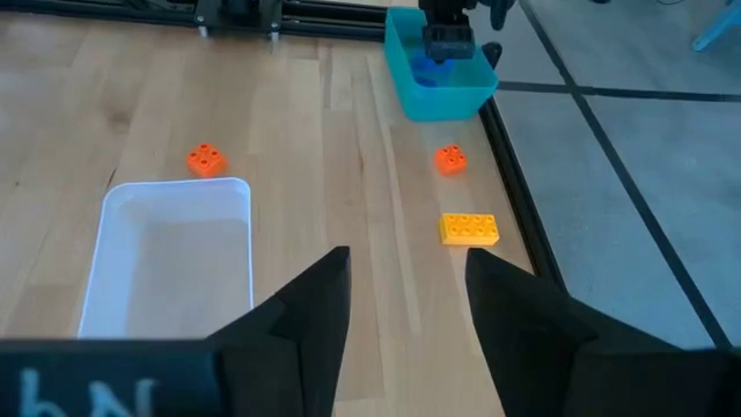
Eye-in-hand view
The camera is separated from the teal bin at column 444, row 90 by 49.9 centimetres.
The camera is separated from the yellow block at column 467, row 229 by 44.0 centimetres.
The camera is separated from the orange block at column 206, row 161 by 43.1 centimetres.
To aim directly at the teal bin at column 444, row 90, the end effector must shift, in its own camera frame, up.
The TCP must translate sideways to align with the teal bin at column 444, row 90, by 8.4 centimetres right.
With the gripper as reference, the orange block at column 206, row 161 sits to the left.
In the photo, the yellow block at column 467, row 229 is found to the right of the gripper.
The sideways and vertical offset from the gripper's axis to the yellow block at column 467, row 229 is 10.0 centimetres right and 12.2 centimetres down.
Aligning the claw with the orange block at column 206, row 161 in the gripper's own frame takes 20.0 centimetres left and 4.6 centimetres down.
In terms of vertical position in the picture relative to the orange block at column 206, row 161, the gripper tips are further down.
